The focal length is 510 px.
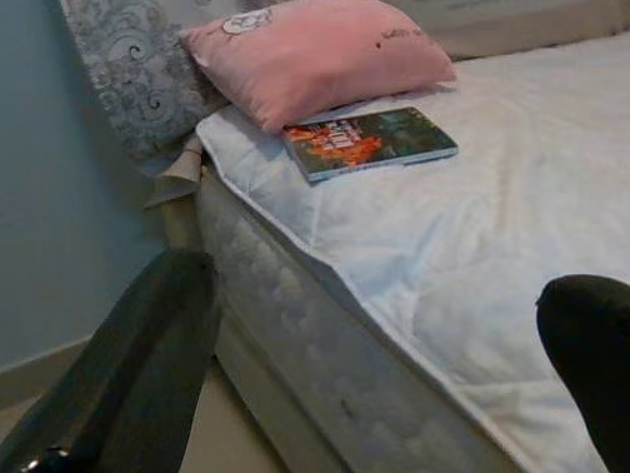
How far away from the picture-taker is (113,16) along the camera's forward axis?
2.645 ft

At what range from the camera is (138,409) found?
65 millimetres

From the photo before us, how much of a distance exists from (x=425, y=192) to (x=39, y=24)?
721mm

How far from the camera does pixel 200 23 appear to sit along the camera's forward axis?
2.809ft

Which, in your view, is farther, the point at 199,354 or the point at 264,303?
the point at 264,303

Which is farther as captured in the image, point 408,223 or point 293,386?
point 293,386

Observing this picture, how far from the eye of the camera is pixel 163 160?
2.898 ft

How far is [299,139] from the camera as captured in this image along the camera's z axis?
690 millimetres

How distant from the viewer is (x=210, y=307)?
0.095 meters

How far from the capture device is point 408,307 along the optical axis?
1.435ft

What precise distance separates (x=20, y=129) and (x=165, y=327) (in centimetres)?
100.1

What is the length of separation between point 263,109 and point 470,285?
0.409 meters

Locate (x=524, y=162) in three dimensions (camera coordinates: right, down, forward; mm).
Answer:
(249, -88, 596)

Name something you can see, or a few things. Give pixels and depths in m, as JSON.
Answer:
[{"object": "book", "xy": [370, 140], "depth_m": 0.667}]

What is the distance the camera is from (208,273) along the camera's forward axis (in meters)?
0.096

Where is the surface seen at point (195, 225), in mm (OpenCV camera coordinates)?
(-224, -19, 977)

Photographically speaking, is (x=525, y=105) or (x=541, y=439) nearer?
(x=541, y=439)

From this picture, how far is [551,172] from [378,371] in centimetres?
30.3
